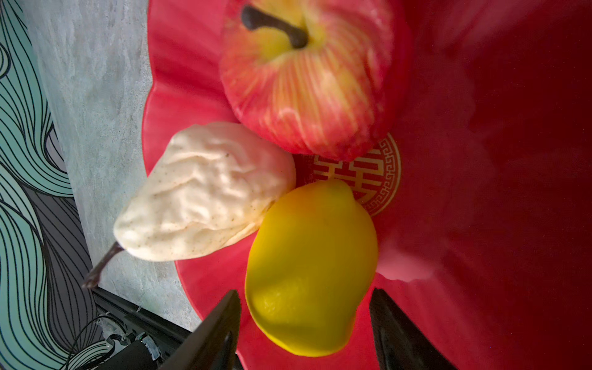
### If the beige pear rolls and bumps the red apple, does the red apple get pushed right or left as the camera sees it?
right

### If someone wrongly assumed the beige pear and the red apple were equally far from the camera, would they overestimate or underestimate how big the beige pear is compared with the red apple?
underestimate

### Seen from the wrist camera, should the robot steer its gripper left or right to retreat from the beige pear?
right

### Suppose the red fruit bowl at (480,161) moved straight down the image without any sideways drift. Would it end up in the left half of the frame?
no

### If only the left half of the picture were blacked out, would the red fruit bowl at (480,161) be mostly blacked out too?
no

